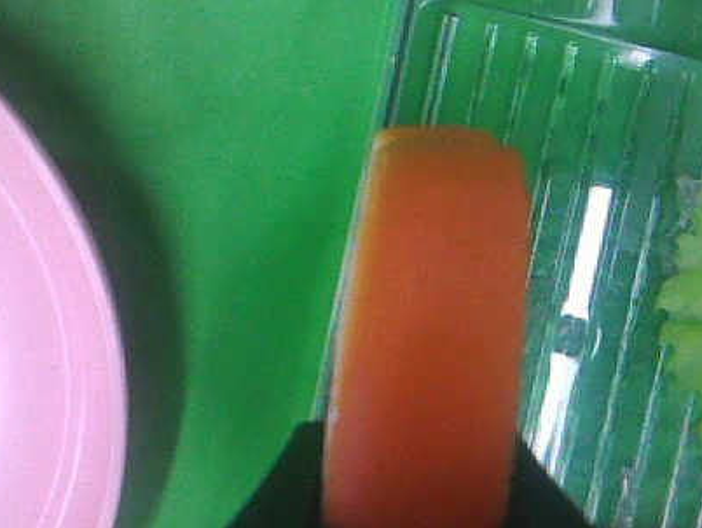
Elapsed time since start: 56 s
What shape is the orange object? It is a long, roughly rectangular shape with rounded corners.
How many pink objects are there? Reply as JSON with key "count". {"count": 1}
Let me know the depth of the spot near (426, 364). approximately 8.8 cm
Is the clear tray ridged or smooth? The clear tray is ridged.
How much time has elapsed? 56 seconds
